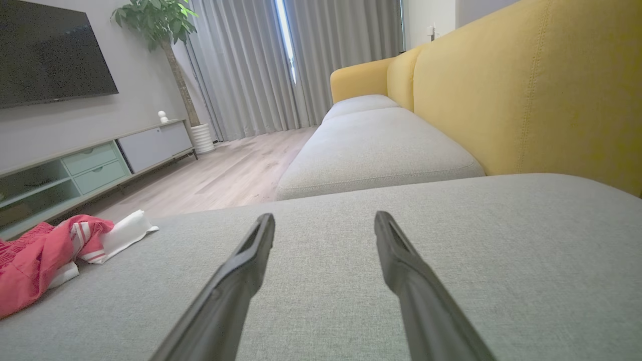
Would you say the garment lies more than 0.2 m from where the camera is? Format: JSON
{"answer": true}
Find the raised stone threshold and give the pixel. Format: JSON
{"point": null}
